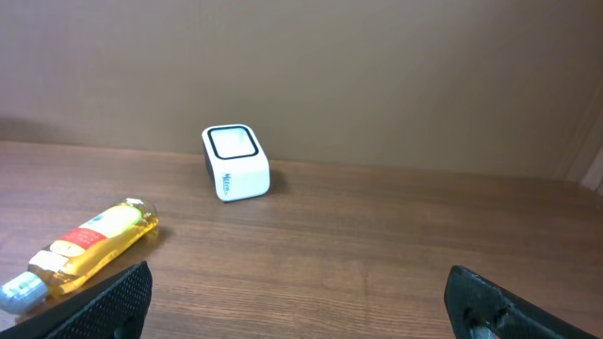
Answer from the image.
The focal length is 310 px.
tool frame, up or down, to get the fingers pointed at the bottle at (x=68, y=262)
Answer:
Down.
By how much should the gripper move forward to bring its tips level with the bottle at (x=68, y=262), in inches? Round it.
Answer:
Approx. 6 inches.
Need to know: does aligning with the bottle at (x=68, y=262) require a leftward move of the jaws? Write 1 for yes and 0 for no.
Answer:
1
